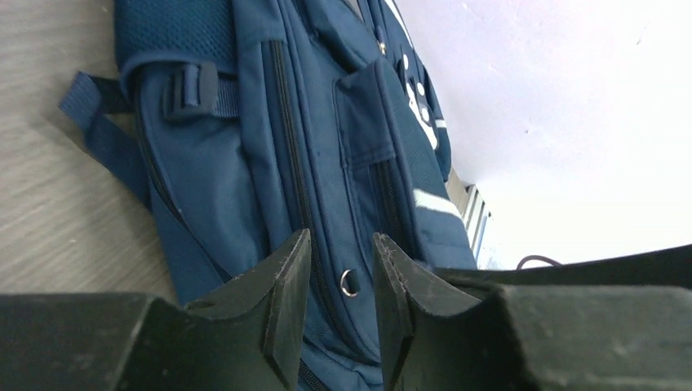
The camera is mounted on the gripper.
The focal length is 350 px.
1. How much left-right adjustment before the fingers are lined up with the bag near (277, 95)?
33 mm to the left
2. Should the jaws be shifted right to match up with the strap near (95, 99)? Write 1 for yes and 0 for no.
0
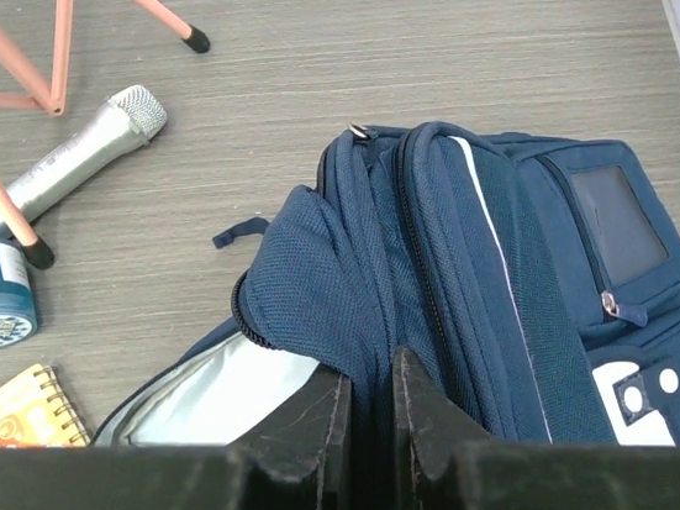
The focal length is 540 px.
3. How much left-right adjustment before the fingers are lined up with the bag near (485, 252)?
35 mm to the right
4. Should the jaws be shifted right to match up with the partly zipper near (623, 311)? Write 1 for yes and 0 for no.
1
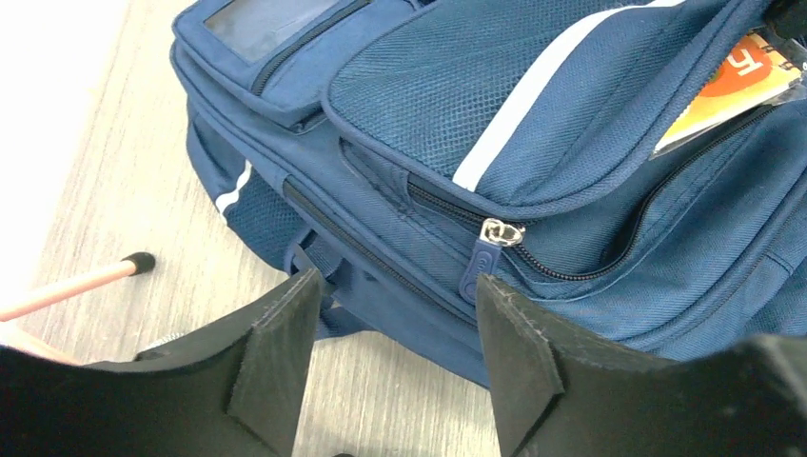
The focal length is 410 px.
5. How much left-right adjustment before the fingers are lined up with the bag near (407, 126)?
5 mm to the right
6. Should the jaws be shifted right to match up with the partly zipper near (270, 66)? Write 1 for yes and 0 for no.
0
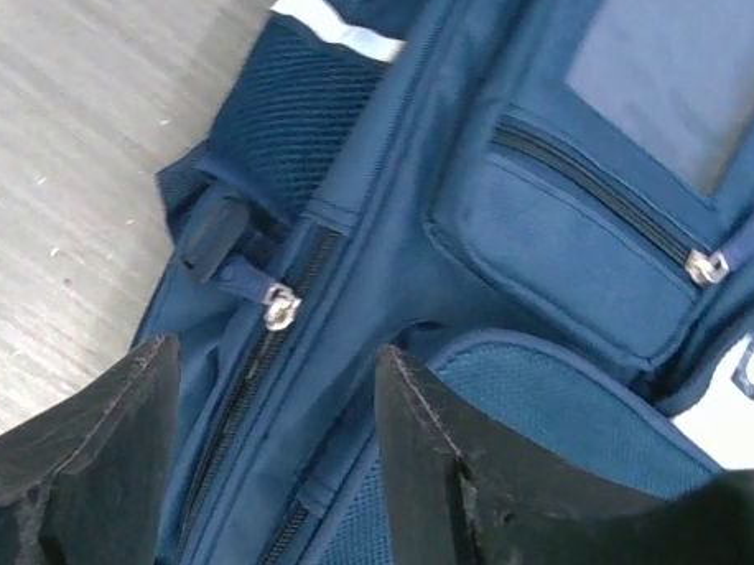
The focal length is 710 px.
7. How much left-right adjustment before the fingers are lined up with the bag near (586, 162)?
100 mm to the right
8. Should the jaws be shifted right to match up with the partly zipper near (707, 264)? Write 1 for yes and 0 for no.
1
